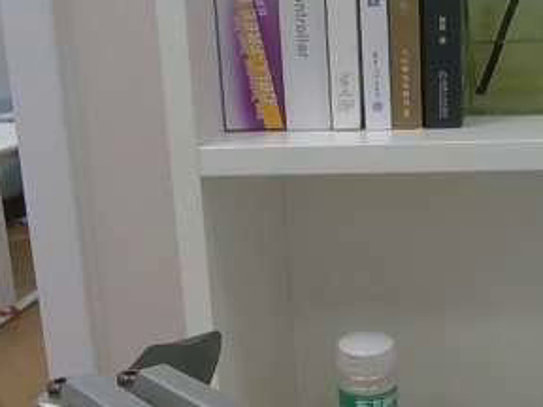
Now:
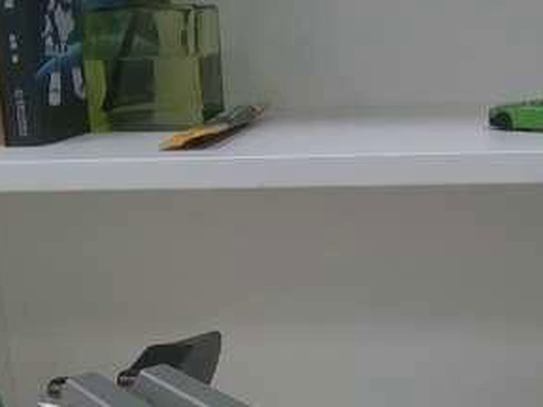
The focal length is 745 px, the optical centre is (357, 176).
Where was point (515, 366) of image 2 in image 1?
out of view
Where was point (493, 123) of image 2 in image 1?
out of view
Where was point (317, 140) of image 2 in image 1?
out of view
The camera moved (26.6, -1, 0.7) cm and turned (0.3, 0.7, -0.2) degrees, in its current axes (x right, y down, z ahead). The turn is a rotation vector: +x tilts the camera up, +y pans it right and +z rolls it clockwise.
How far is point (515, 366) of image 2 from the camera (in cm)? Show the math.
Match in image 1: out of view, so can't triangulate
Depth by eye ≈ 68.3 cm
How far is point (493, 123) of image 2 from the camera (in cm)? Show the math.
Match in image 1: out of view, so can't triangulate
Depth by eye ≈ 48.0 cm
